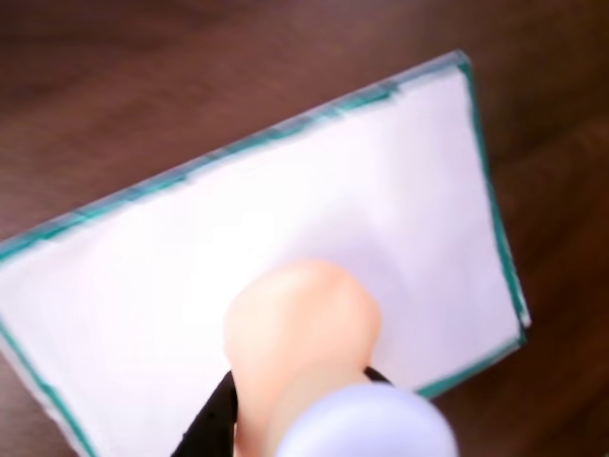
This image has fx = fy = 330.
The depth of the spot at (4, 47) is 12.5 cm.
